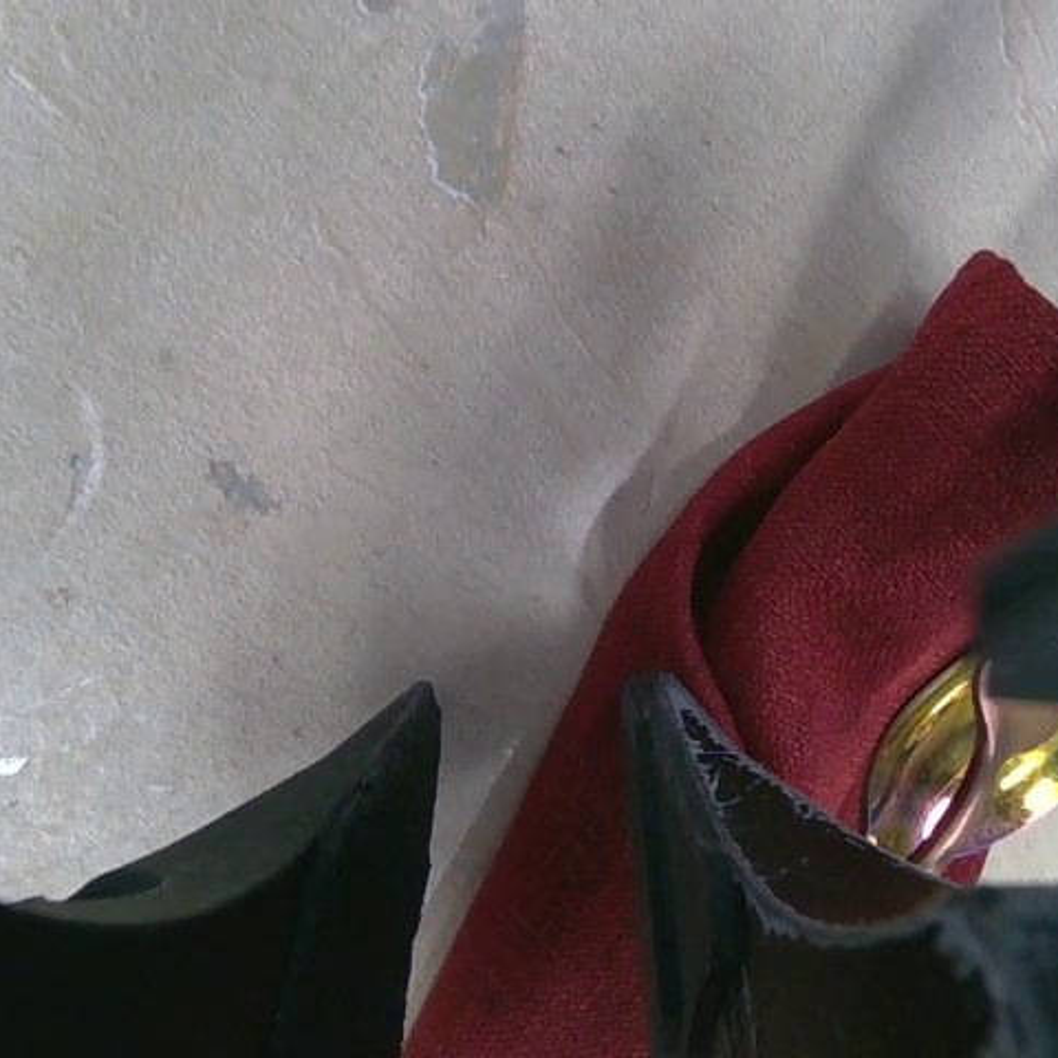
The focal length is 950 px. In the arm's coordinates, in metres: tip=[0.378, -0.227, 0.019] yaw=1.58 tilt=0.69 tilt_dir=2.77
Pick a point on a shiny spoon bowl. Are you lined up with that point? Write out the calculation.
Shiny spoon bowl: pixel (951, 770)
Where the gripper would land if lowered vertically: (532, 681)
Offset right in the picture ≈ 0.070 m
Offset up in the picture ≈ -0.018 m
Picture right, in the arm's axes = (cos(yaw), sin(yaw)) = (cos(1.58), sin(1.58)) = (-0.009, 1.000)
Picture up, in the arm's axes = (-sin(yaw), cos(yaw)) = (-1.000, -0.009)
Move = offset right · picture right + offset up · picture up = 0.070 · (-0.009, 1.000) + (-0.018) · (-1.000, -0.009) = (0.017, 0.070) m
Target = tip + move = (0.378, -0.227) + (0.017, 0.070) = (0.395, -0.157) m
Distance to move = √(0.017² + 0.070²) = 0.072 m
Lined up (within 0.02 m)? 0.072 ≥ 0.02, so no
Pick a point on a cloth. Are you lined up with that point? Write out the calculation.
Cloth: pixel (880, 508)
Where the gripper would land if lowered vertically: (532, 681)
Offset right in the picture ≈ 0.046 m
Offset up in the picture ≈ 0.031 m
Picture right, in the arm's axes = (cos(yaw), sin(yaw)) = (cos(1.58), sin(1.58)) = (-0.009, 1.000)
Picture up, in the arm's axes = (-sin(yaw), cos(yaw)) = (-1.000, -0.009)
Move = offset right · picture right + offset up · picture up = 0.046 · (-0.009, 1.000) + 0.031 · (-1.000, -0.009) = (-0.031, 0.046) m
Target = tip + move = (0.378, -0.227) + (-0.031, 0.046) = (0.347, -0.181) m
Distance to move = √((-0.031)² + 0.046²) = 0.055 m
Lined up (within 0.02 m)? 0.055 ≥ 0.02, so no
